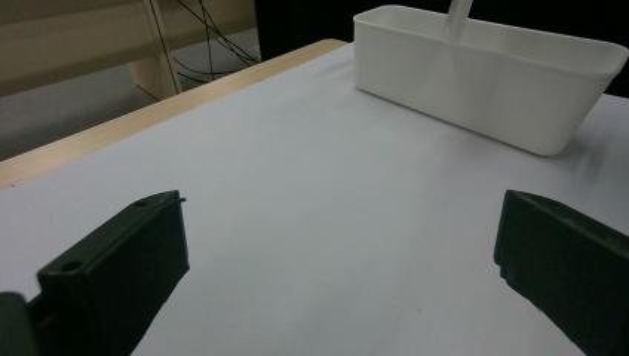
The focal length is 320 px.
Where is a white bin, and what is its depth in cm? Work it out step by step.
Location: (482, 73)
Edge pixels: (353, 32), (593, 104)
Span in pixels = √((593 − 353)² + (104 − 32)²) = 251 px
Physical span ≈ 26.2 cm
Depth = focal length × physical span ÷ span in pixels = 320 × 26.2 ÷ 251 = 33.4 cm
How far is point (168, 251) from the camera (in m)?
0.079
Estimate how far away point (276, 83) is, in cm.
48.5
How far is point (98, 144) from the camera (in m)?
0.395
